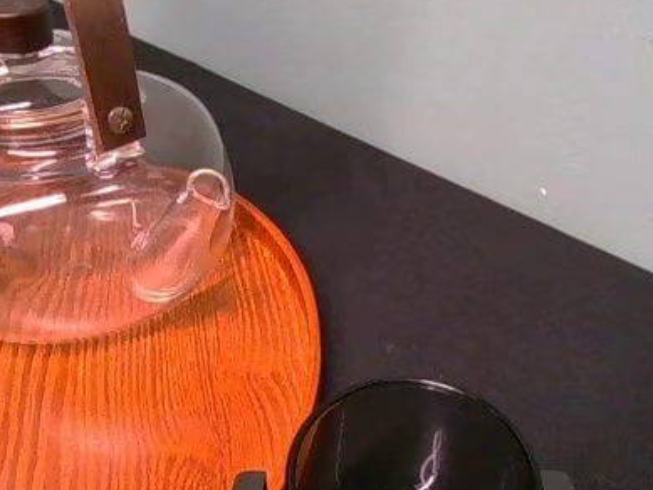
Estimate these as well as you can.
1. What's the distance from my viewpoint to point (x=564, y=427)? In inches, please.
About 9.8 inches.
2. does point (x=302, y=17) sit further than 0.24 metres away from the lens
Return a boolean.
True
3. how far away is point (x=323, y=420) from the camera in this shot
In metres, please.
About 0.184 metres.
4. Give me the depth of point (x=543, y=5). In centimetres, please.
About 32.5 centimetres.
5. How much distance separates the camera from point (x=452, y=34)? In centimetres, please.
About 37.0 centimetres.
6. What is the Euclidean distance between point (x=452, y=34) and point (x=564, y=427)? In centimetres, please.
About 22.5 centimetres.
